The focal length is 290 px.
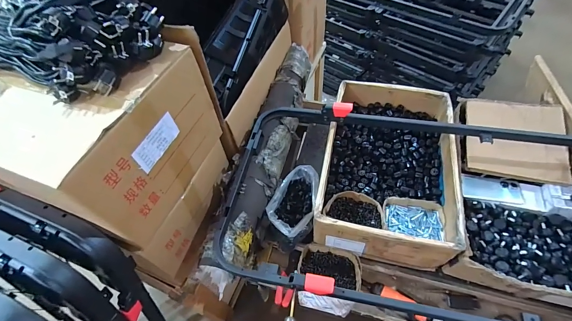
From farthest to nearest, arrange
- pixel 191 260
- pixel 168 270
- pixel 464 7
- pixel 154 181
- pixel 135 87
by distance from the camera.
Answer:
pixel 464 7 > pixel 191 260 > pixel 168 270 > pixel 154 181 > pixel 135 87

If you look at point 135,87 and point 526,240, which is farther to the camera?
point 526,240

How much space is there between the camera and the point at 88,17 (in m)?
0.481

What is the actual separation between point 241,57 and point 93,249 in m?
0.585

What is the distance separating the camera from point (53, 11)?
44.6cm

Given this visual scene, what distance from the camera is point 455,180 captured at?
2.433 ft

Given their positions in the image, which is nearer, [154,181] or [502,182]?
[154,181]

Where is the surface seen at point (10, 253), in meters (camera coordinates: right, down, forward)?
(-0.475, 0.160, 0.498)

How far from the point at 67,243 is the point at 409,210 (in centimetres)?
80.8

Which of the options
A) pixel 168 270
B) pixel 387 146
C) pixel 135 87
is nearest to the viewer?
pixel 135 87

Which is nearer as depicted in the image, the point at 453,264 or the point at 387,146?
the point at 453,264

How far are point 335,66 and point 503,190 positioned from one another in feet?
4.667

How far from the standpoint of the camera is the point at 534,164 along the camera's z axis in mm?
804

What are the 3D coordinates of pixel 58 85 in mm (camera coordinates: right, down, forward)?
(-369, -122, 468)

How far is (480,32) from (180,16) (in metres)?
1.170

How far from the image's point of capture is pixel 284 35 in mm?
1027

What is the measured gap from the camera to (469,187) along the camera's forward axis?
837 millimetres

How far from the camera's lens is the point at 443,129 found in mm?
867

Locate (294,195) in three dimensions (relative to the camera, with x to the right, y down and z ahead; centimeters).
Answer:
(2.4, 10.2, 84.8)

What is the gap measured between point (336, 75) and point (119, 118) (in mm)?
1733

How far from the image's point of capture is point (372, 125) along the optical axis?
957 millimetres

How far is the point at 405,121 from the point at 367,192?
27.9cm

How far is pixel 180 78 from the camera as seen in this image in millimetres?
559
